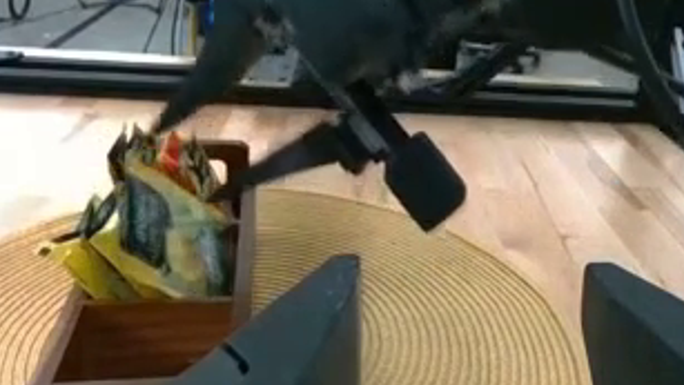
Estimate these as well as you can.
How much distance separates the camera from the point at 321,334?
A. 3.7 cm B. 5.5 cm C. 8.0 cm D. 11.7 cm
C.
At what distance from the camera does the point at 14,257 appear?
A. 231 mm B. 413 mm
B.
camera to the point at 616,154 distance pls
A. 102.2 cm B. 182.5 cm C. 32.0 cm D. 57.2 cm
D.
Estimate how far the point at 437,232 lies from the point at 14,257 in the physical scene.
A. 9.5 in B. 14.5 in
A.
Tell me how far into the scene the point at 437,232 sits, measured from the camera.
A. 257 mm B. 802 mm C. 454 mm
C.
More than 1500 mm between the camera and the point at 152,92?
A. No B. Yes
A.
